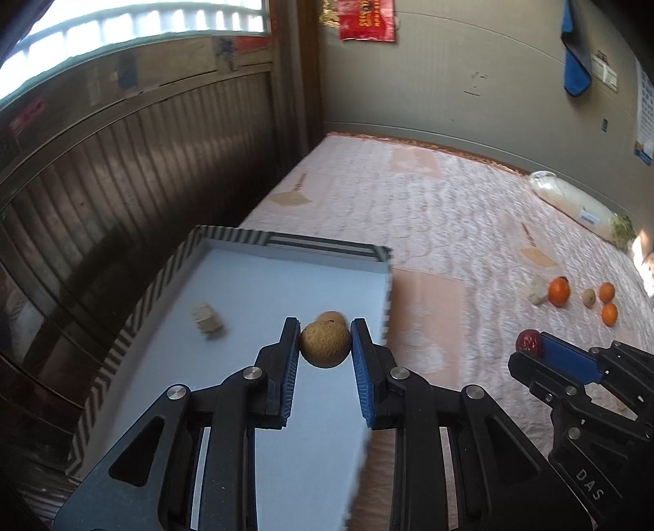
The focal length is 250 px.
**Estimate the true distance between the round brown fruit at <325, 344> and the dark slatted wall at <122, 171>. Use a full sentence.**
The round brown fruit at <325, 344> and the dark slatted wall at <122, 171> sit about 31.6 cm from each other.

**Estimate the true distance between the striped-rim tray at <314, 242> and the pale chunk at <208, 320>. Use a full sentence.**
The striped-rim tray at <314, 242> and the pale chunk at <208, 320> sit about 12.6 cm from each other.

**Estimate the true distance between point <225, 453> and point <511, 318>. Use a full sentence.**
Point <225, 453> and point <511, 318> sit about 27.6 cm from each other.

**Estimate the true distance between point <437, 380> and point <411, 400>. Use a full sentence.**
Point <437, 380> and point <411, 400> sit about 13.9 cm from each other.

